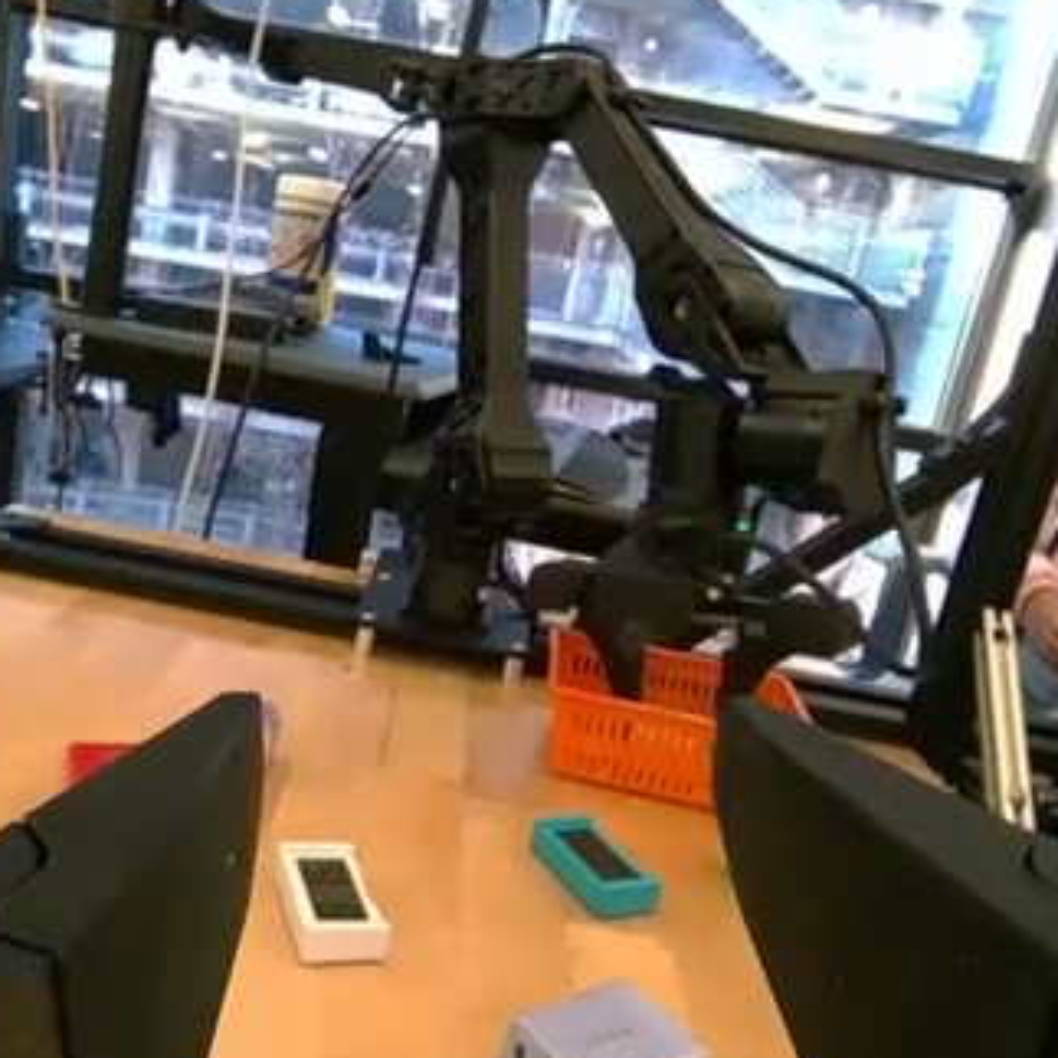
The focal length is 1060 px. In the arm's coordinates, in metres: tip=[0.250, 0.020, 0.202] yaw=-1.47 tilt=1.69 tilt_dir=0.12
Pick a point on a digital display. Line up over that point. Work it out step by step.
Digital display: pixel (329, 882)
Spot straight below the gripper: below the picture
Gap right in the picture ~ 0.003 m
Gap up in the picture ~ 0.308 m
Picture right, in the arm's axes = (cos(yaw), sin(yaw)) = (cos(-1.47), sin(-1.47)) = (0.101, -0.995)
Picture up, in the arm's axes = (-sin(yaw), cos(yaw)) = (0.995, 0.101)
Move = gap right * picture right + gap up * picture up = 0.003 * (0.101, -0.995) + 0.308 * (0.995, 0.101) = (0.307, 0.028) m
New position = tip + move = (0.250, 0.020) + (0.307, 0.028) = (0.557, 0.048) m
Distance to move = sqrt(0.307**2 + 0.028**2) = 0.308 m
Lined up already (within 0.02 m)? 0.308 >= 0.02, so no
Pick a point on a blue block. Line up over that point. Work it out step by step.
Blue block: pixel (620, 899)
Spot straight below the gripper: below the picture
Gap right in the picture ~ 0.140 m
Gap up in the picture ~ 0.343 m
Picture right, in the arm's axes = (cos(yaw), sin(yaw)) = (cos(-1.47), sin(-1.47)) = (0.101, -0.995)
Picture up, in the arm's axes = (-sin(yaw), cos(yaw)) = (0.995, 0.101)
Move = gap right * picture right + gap up * picture up = 0.140 * (0.101, -0.995) + 0.343 * (0.995, 0.101) = (0.355, -0.105) m
New position = tip + move = (0.250, 0.020) + (0.355, -0.105) = (0.605, -0.085) m
Distance to move = sqrt(0.355**2 + (-0.105)**2) = 0.370 m
Lined up already (within 0.02 m)? 0.370 >= 0.02, so no
